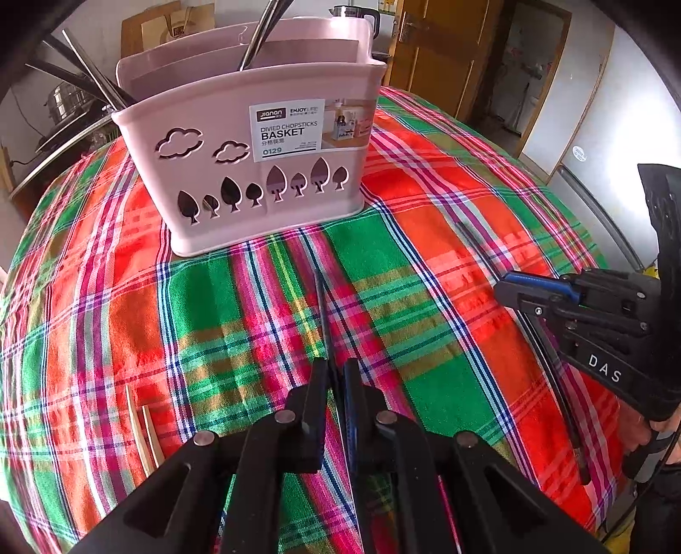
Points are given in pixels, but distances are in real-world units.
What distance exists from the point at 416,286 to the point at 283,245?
87 millimetres

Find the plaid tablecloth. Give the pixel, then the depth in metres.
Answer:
(447, 383), 0.127 metres

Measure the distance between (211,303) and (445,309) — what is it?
0.138 meters

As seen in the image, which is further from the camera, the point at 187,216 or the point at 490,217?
the point at 490,217

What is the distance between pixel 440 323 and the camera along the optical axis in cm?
14.4

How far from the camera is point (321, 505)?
0.093 m

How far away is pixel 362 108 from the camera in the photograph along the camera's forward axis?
0.115 m

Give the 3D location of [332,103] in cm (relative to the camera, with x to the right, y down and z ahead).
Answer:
(-0.3, -10.0, 10.8)

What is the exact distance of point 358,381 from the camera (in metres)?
0.098

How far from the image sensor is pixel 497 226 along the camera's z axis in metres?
0.193

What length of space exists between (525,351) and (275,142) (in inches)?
7.77

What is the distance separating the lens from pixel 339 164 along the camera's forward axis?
0.147 meters

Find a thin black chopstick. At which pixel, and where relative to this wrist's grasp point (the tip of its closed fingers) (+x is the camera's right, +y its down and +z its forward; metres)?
(321, 307), offset (-0.008, -0.030, 0.010)

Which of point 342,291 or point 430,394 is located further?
point 342,291

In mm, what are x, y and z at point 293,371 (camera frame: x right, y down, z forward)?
(-22, 36, 125)

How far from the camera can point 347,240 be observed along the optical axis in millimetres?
168

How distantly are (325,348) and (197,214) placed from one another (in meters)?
0.112

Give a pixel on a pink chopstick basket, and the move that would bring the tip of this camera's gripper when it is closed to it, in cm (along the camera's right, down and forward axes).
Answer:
[204,106], offset (-6.1, -12.3, -4.6)

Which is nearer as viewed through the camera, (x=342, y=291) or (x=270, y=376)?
(x=270, y=376)

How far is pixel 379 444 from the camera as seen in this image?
6.9 cm
